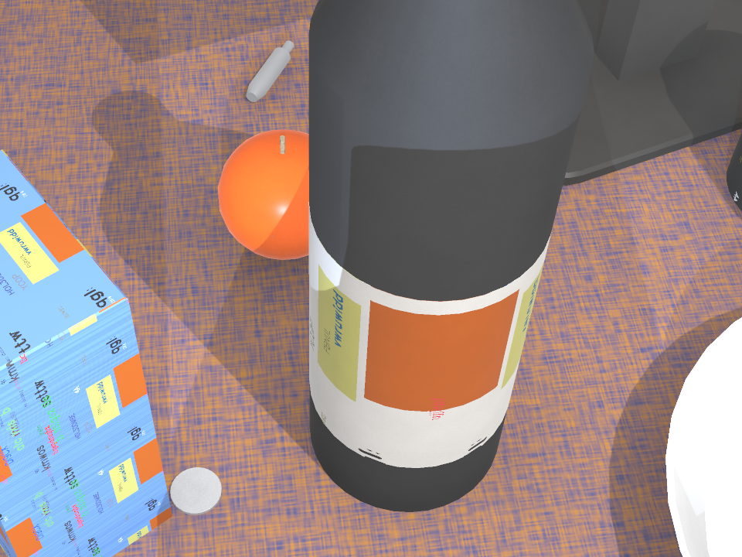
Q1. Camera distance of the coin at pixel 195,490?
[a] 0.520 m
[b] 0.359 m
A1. a

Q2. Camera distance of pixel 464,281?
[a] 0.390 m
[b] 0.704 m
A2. a

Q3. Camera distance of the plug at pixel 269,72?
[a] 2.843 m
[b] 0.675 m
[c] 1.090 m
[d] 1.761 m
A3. b

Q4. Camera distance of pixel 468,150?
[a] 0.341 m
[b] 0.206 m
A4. a

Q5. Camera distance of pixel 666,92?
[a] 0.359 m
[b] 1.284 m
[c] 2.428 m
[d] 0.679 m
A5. d

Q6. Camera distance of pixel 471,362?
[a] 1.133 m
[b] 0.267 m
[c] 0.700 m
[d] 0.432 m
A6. d

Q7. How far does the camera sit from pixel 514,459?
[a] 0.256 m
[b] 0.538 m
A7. b

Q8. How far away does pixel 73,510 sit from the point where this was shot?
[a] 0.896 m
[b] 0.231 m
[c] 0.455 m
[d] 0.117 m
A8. c

